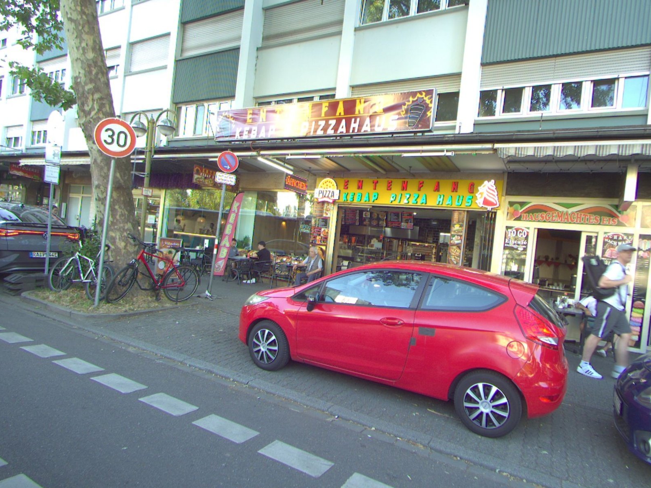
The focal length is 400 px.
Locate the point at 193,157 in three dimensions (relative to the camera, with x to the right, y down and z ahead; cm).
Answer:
(-363, -228, 1122)

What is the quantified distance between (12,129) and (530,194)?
85.0 ft

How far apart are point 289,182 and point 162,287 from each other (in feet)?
14.1

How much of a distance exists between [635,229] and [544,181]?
6.22 feet

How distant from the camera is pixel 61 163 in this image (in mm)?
7637

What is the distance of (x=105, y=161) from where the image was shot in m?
6.48

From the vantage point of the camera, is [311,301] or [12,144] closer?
[311,301]

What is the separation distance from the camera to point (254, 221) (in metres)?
13.3

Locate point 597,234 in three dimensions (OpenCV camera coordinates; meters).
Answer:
(5.54, -0.20, 8.00)

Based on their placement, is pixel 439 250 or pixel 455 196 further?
pixel 439 250

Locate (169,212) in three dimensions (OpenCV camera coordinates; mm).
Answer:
(-5769, -1126, 15149)

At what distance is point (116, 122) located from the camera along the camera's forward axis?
21.3 feet

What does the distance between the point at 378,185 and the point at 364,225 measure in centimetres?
400

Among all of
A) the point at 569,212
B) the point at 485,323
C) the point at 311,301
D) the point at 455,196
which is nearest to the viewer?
the point at 485,323

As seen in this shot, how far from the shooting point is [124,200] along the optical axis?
6.97m

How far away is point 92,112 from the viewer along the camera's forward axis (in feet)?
22.4

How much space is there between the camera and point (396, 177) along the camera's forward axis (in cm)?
1034

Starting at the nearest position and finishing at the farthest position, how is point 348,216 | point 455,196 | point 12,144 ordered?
point 455,196
point 348,216
point 12,144

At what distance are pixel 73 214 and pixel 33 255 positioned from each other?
11953 millimetres

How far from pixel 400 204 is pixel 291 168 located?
3322 millimetres

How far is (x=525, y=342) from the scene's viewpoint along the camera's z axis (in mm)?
3484

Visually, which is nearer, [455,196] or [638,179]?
[638,179]

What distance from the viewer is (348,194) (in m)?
10.9
